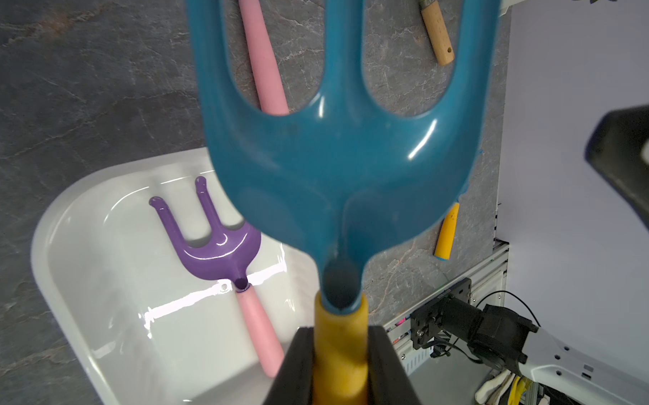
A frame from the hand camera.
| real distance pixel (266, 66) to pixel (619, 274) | 76.2 centimetres |
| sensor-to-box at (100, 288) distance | 18.4 centimetres |
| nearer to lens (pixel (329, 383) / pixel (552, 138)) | Pixel (329, 383) |
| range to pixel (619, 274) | 47.7 centimetres |
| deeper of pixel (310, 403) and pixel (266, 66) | Pixel (266, 66) |
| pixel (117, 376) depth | 17.2 centimetres |
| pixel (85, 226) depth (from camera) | 17.9 centimetres |
